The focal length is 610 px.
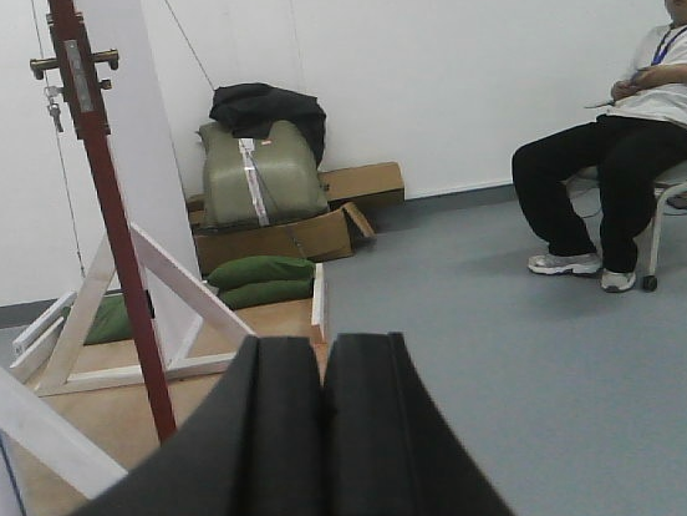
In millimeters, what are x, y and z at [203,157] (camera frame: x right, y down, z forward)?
(-801, -573, 3475)

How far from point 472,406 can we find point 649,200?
958mm

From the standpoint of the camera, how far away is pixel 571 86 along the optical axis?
335.9cm

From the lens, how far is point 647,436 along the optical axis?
1.545 meters

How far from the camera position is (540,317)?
220.3 cm

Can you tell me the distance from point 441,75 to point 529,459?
7.619ft

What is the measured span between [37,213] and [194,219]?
745mm

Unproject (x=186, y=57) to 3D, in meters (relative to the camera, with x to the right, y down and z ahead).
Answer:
(-0.861, -1.092, 3.297)

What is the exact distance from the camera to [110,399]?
207.0 cm

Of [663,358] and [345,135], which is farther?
[345,135]

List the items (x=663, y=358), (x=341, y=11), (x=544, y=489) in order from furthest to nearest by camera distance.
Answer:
(x=341, y=11) > (x=663, y=358) > (x=544, y=489)

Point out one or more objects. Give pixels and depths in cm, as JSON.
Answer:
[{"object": "olive bag", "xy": [257, 175], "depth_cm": 297.2}]

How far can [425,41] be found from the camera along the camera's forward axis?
3.262 meters

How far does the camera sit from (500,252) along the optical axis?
112.36 inches

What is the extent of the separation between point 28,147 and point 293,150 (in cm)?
122.5

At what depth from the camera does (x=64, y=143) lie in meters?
2.762

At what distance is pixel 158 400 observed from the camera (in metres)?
1.236

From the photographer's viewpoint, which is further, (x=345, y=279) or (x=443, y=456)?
(x=345, y=279)
